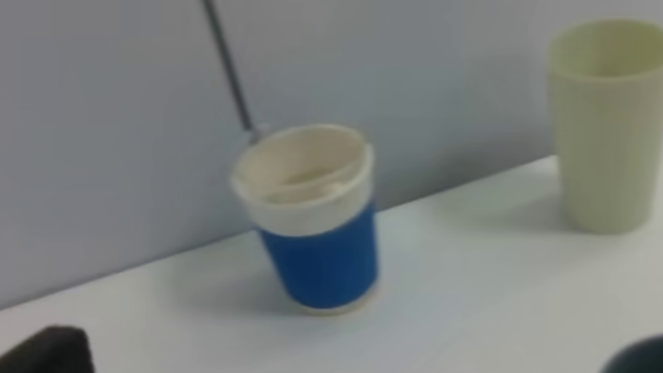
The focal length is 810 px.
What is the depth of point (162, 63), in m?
0.525
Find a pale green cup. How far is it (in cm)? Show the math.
Location: (608, 123)
Endpoints: (612, 20), (612, 233)
Size in pixels = 233 - 20 = 213 px
Actual size ≈ 13.9 cm
Depth = focal length · actual size / size in pixels = 810 · 13.9 / 213 = 52.9 cm
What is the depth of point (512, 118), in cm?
63.3
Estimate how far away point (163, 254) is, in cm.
59.8
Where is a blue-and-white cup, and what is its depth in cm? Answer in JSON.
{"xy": [310, 217], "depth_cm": 46.2}
